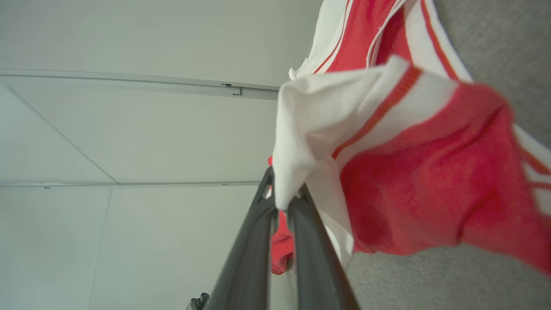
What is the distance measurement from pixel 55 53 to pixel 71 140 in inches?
15.57

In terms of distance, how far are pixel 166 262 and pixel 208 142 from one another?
0.69 m

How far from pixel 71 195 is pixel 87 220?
151 mm

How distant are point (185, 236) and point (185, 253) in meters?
0.09

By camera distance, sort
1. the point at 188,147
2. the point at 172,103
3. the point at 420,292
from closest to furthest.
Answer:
1. the point at 420,292
2. the point at 172,103
3. the point at 188,147

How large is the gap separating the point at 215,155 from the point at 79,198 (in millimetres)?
731

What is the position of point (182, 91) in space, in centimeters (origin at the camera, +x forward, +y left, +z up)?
(64.7, 28.6, 18.9)

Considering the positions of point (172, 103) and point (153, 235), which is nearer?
point (172, 103)

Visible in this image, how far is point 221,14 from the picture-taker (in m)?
0.50

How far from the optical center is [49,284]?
0.89 m

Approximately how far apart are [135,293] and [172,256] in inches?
8.74

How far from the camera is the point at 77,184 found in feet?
3.34

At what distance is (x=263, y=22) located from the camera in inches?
21.29

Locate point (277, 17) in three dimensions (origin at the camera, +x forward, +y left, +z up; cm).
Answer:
(53.6, -0.2, 34.6)

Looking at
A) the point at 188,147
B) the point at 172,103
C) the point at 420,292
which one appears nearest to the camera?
the point at 420,292

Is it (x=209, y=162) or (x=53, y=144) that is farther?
(x=209, y=162)

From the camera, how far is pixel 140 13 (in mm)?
453

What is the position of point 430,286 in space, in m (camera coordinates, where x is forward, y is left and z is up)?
(0.118, -0.088, -0.076)

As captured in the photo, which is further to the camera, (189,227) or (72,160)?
(189,227)

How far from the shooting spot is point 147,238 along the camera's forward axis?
1079mm

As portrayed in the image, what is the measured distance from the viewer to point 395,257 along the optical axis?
5.50 inches

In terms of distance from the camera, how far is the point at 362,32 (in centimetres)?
16.1

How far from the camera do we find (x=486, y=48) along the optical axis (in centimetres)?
8.8
